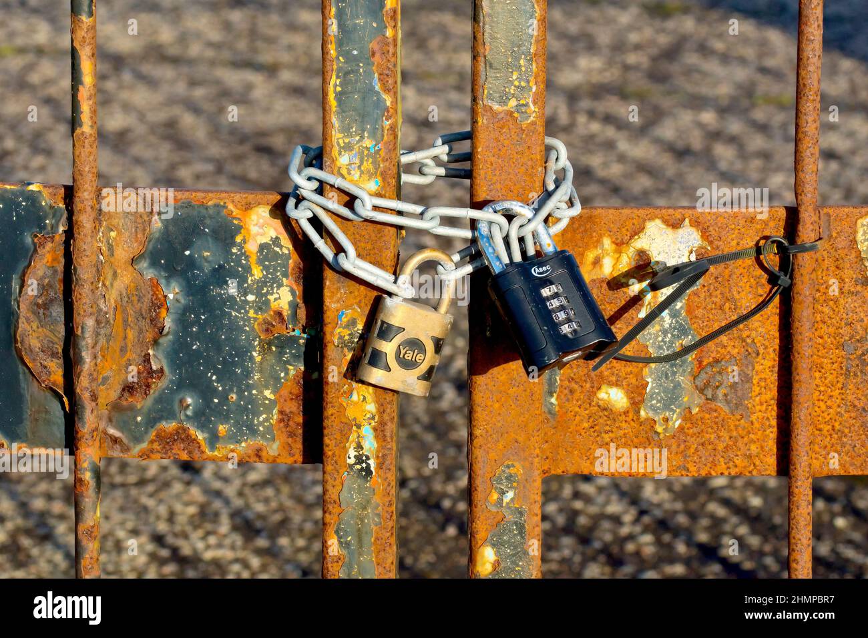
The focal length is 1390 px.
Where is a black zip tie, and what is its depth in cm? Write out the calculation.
Location: (692, 279)
Edge pixels: (591, 369), (818, 242)
Size in pixels = sqrt((818 - 591)^2 + (369 - 242)^2) = 260 px
Physical size: about 13.8 cm
Distance from the camera = focal length * physical size / size in pixels = 1390 * 13.8 / 260 = 73.8 cm
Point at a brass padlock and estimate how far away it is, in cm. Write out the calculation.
Location: (408, 335)
Edge pixels: (389, 387), (439, 250)
Size in pixels = sqrt((439 - 389)^2 + (387 - 250)^2) = 146 px
Physical size: about 7.5 cm
Distance from the camera = focal length * physical size / size in pixels = 1390 * 7.5 / 146 = 71.4 cm
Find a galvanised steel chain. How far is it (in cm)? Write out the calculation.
Location: (422, 214)
Edge pixels: (286, 212), (581, 204)
Size in pixels = sqrt((581 - 286)^2 + (212 - 204)^2) = 295 px
Physical size: about 14.9 cm
Distance from the camera = focal length * physical size / size in pixels = 1390 * 14.9 / 295 = 70.2 cm
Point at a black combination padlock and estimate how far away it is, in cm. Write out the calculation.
Location: (544, 301)
Edge pixels: (492, 205), (582, 357)
Size in pixels = sqrt((582 - 492)^2 + (357 - 205)^2) = 177 px
Physical size: about 8.7 cm
Distance from the camera = focal length * physical size / size in pixels = 1390 * 8.7 / 177 = 68.3 cm
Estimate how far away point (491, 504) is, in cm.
73.6
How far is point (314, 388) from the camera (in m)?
0.760
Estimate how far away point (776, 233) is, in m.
0.748
